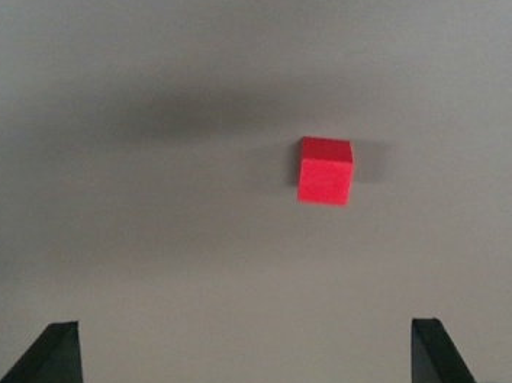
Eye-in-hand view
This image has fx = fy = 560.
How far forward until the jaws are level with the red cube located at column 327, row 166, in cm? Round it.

It's 22 cm.

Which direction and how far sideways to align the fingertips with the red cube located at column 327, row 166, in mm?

It comes to 43 mm to the right.

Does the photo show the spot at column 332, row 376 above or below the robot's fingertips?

In the photo, the spot at column 332, row 376 is below the robot's fingertips.

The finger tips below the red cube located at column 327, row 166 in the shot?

Yes.

